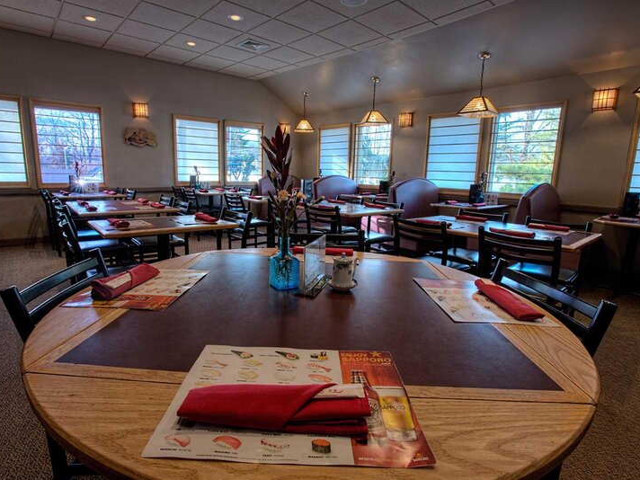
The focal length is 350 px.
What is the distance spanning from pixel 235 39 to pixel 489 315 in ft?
17.8

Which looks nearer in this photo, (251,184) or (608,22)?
(608,22)

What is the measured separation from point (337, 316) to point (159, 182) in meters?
6.65

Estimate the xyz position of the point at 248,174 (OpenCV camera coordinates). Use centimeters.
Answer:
(-166, -151, 814)

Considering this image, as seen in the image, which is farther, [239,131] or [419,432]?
[239,131]

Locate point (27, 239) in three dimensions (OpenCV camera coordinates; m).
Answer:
(-4.67, -0.01, 5.51)

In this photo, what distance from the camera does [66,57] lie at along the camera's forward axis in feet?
18.1

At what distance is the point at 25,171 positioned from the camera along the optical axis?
5430 mm

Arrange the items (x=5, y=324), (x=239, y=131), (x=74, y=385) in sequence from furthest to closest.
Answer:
1. (x=239, y=131)
2. (x=5, y=324)
3. (x=74, y=385)

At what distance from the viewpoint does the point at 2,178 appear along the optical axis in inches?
209

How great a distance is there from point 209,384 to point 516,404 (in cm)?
62

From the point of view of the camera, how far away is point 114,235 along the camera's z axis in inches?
100

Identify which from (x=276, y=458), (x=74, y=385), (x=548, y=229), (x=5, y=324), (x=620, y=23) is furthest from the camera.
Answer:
(x=620, y=23)

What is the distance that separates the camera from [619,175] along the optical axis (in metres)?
4.46

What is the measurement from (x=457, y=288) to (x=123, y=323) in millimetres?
1179

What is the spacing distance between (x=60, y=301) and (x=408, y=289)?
4.27 feet

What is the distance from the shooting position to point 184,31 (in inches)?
195

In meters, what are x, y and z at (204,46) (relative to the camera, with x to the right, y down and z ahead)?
(-1.83, -3.07, 5.54)

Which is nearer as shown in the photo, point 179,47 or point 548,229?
point 548,229

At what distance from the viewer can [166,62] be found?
21.4 feet

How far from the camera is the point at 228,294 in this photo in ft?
4.17

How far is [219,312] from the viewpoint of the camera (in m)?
1.11

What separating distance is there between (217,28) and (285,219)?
183 inches
